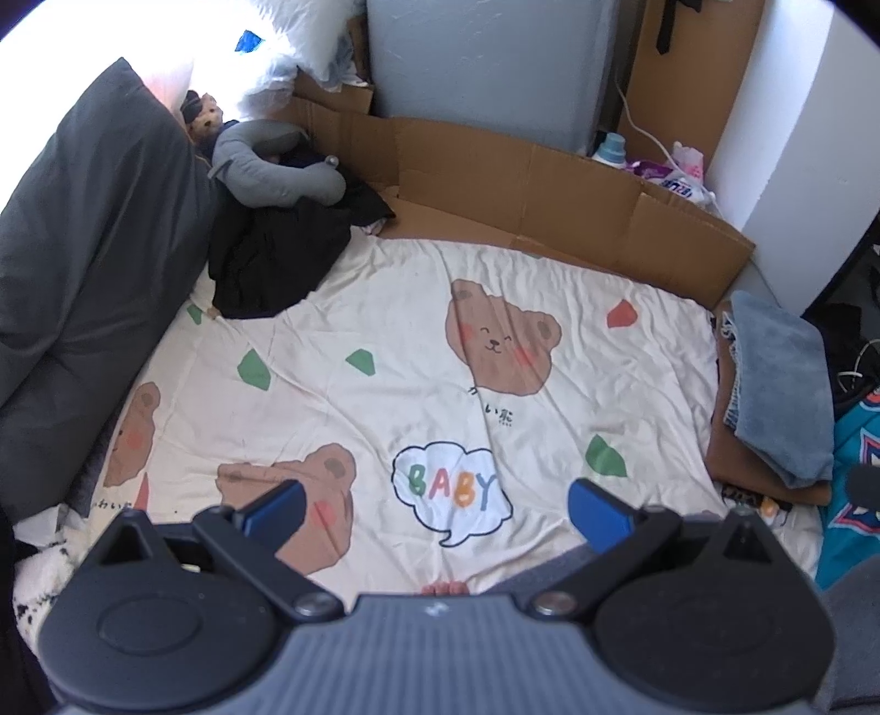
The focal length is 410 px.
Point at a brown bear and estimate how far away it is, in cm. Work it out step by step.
Pixel: (505, 344)
Edge pixels: (445, 324), (551, 358)
Size in the image = √((551 - 445)² + (358 - 324)²) = 111 px
Real size ≈ 17.0 cm
Depth = focal length × real size / size in the image = 410 × 17.0 / 111 = 62.8 cm
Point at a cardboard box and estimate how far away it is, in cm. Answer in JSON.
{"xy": [454, 182], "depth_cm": 73.2}
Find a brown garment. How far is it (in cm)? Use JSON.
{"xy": [731, 462], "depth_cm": 45.7}
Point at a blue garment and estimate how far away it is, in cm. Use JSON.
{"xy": [780, 400], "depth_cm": 41.1}
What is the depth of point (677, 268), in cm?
61.3
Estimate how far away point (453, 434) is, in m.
0.530
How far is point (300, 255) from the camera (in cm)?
61.6
